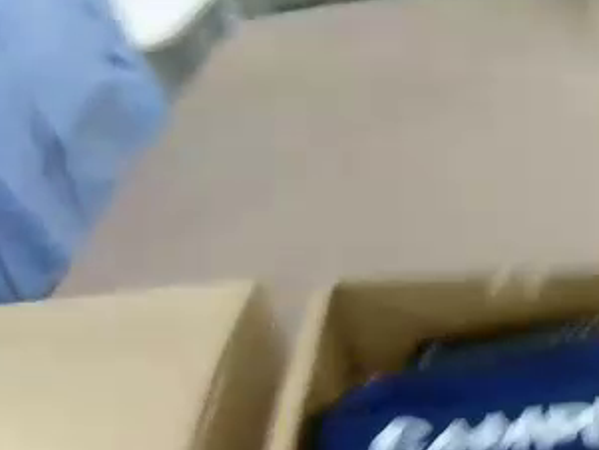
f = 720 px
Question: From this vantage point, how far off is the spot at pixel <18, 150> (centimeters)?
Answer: ~68.7 cm

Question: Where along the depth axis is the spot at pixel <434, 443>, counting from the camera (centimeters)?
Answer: ~32.3 cm

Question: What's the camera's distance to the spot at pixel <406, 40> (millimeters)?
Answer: ~879 mm

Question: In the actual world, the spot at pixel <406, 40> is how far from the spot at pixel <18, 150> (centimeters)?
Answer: ~47.8 cm

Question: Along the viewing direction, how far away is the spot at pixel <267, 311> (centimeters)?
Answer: ~44.8 cm

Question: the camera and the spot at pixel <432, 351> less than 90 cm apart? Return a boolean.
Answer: True

